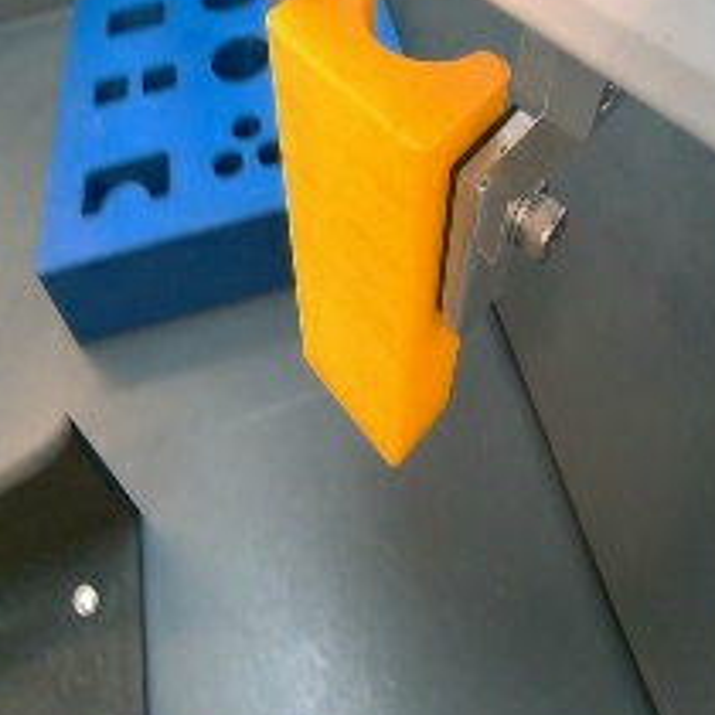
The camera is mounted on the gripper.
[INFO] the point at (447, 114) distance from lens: 10.3 centimeters
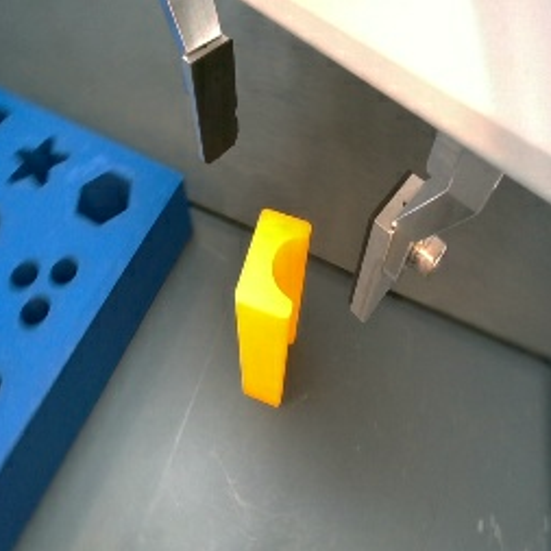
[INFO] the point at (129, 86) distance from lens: 31.4 centimeters
